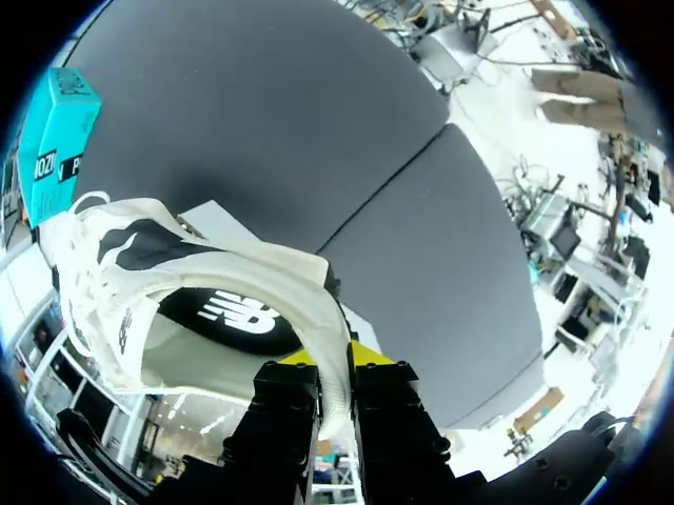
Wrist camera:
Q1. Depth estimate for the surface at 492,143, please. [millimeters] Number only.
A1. 998

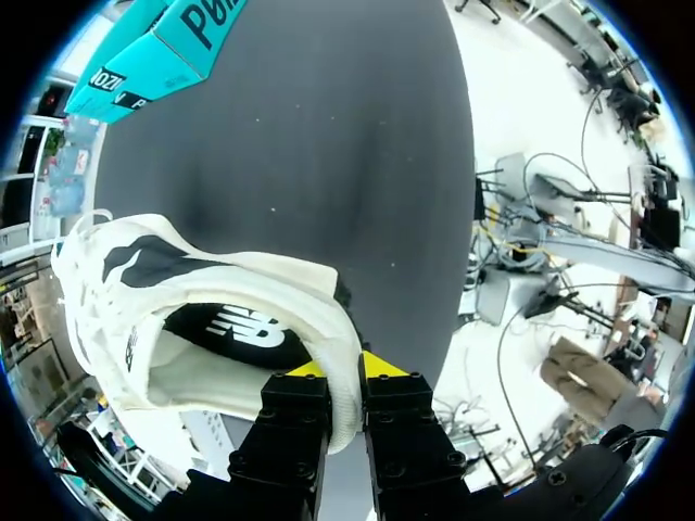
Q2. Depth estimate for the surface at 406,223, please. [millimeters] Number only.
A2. 275

